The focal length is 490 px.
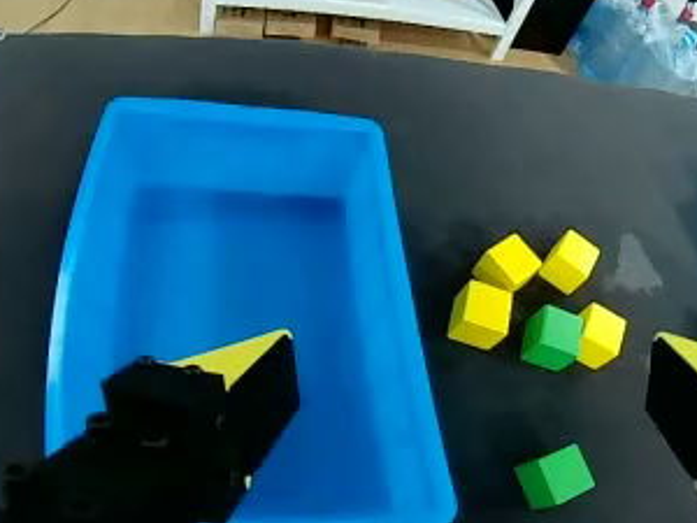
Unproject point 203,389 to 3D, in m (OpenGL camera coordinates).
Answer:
(-0.025, -0.022, -0.080)

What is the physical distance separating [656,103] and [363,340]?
51.8 cm

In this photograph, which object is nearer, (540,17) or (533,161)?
(533,161)

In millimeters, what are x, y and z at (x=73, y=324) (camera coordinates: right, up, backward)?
(-131, -35, -205)

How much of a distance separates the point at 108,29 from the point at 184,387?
1.695 m

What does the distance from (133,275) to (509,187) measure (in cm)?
29.6

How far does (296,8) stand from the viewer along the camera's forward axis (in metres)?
1.441

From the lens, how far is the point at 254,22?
4.907ft

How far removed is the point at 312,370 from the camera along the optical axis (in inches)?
11.07

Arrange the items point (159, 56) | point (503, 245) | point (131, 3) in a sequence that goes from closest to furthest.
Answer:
point (503, 245)
point (159, 56)
point (131, 3)

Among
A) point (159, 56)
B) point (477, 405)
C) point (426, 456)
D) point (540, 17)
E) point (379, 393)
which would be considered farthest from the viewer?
point (540, 17)

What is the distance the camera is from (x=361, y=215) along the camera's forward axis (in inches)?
11.67

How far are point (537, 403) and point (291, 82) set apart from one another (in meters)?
0.314

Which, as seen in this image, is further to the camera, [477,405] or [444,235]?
[444,235]

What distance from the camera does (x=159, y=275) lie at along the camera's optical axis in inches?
11.35

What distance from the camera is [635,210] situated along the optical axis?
0.406 m

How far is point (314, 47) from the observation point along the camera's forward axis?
42.3cm

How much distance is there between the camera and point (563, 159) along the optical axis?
16.56 inches

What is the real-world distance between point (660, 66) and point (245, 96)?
1.720 m

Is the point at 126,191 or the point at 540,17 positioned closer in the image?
the point at 126,191

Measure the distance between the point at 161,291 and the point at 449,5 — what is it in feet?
5.463

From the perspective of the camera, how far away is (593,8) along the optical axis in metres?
1.647

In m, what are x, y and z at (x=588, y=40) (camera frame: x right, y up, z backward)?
(0.999, 0.924, -1.731)
